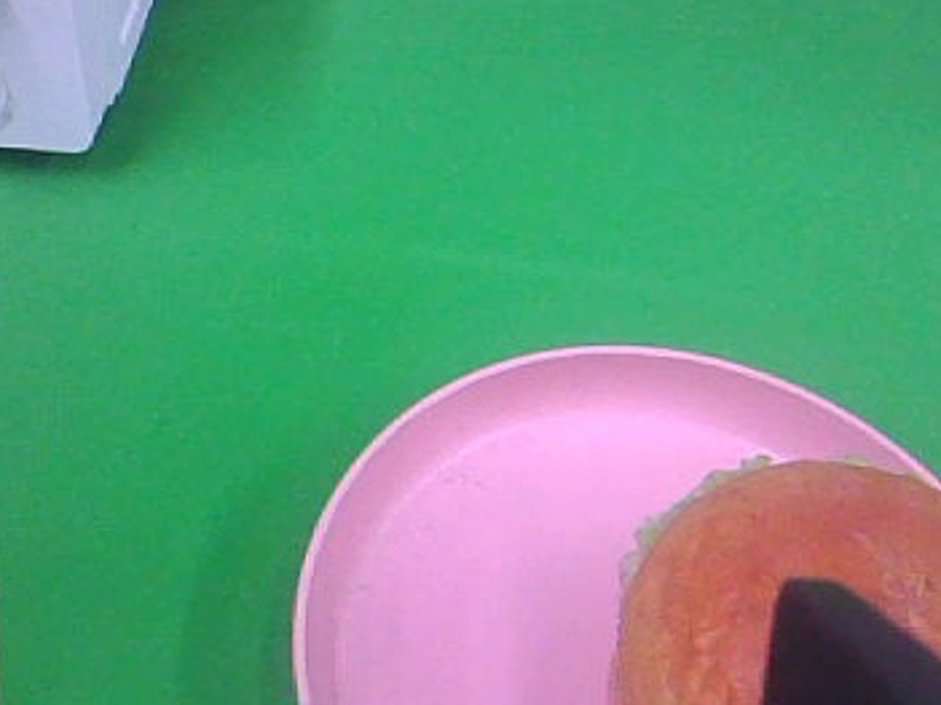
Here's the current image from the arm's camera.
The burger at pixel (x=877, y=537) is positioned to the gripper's right.
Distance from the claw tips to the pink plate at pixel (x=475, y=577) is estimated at 28.5 centimeters.
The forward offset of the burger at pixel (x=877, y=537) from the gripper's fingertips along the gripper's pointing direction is 16.1 centimeters.
